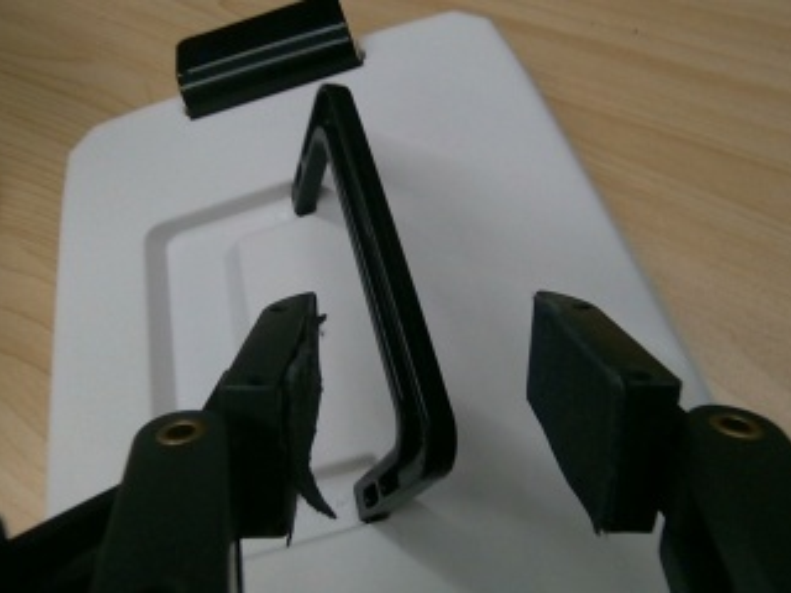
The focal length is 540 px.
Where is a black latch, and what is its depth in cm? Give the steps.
Location: (268, 55)
Edge pixels: (179, 82), (349, 28)
Size in the image = sqrt((349 - 179)^2 + (82 - 28)^2) = 178 px
Physical size: about 6.5 cm
Distance from the camera = focal length * physical size / size in the image = 540 * 6.5 / 178 = 19.7 cm
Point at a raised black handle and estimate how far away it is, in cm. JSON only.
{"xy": [379, 282], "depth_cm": 11.3}
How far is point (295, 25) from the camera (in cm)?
19.6
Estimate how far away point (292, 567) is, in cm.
13.1
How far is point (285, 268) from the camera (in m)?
0.168
